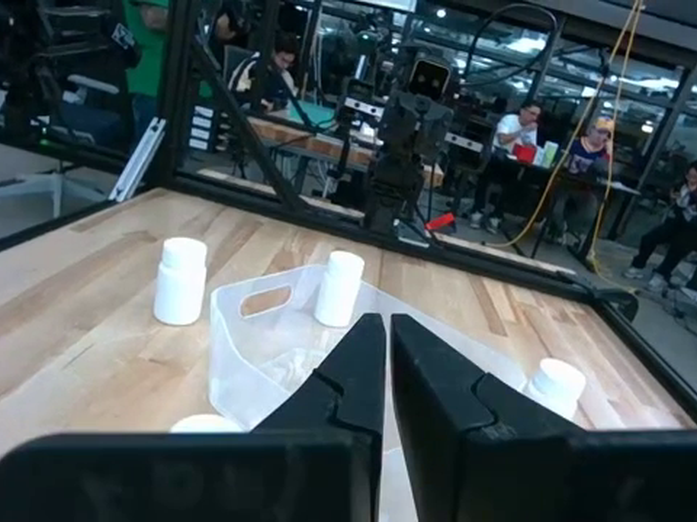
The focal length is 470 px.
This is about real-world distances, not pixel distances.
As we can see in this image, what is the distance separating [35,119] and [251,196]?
1.270ft

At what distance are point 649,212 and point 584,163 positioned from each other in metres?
1.05

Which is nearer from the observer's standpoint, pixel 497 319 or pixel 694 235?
pixel 497 319

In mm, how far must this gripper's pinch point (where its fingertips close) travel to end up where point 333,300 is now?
379

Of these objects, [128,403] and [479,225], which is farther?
[479,225]

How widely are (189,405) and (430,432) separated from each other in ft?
0.99

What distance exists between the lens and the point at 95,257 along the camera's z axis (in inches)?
19.69

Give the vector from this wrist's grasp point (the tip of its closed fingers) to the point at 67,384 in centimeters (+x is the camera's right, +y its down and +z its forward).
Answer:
(-20.6, 6.8, 21.8)

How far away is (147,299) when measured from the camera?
0.45 m

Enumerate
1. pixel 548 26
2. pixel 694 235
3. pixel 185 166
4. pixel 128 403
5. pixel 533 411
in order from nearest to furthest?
pixel 533 411 → pixel 128 403 → pixel 185 166 → pixel 694 235 → pixel 548 26

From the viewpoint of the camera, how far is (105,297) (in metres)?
0.44

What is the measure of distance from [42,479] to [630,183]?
5.34m

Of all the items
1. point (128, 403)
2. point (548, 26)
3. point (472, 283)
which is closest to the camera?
point (128, 403)

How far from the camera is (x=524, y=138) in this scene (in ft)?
12.97

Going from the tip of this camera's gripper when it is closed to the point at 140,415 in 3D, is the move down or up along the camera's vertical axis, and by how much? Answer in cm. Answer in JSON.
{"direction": "down", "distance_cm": 8.6}

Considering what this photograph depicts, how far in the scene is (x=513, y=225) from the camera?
4.28m

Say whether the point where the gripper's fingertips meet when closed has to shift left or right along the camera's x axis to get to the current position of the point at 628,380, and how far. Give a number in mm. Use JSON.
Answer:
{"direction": "right", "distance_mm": 319}

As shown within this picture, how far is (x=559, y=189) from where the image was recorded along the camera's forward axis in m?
4.20

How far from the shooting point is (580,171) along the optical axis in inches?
162.17

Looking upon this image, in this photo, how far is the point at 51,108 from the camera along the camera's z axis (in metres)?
0.78

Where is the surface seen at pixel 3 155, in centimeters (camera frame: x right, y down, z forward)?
(-233.0, -71.2, 317.7)

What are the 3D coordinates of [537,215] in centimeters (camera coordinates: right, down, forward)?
(170.2, -41.2, 423.3)

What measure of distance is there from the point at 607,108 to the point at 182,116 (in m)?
4.61

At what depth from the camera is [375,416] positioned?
6.2 centimetres

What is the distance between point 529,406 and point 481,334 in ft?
1.75

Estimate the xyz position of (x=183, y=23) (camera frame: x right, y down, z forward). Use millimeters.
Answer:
(-238, -343, 678)

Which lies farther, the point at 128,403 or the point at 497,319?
the point at 497,319
